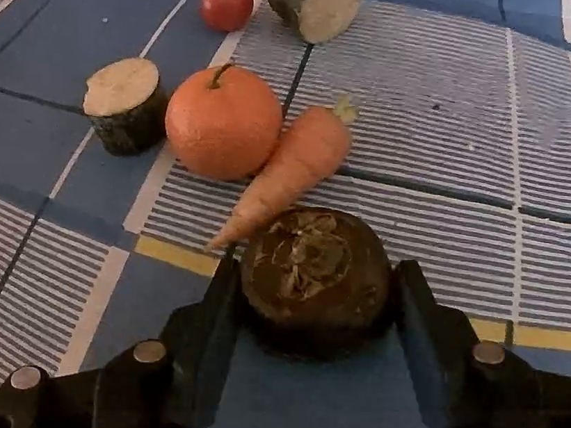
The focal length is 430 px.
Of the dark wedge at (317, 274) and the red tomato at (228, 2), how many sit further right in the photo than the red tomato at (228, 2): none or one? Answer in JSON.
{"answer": "one"}
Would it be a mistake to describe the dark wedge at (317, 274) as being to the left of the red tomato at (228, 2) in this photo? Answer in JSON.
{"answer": "yes"}
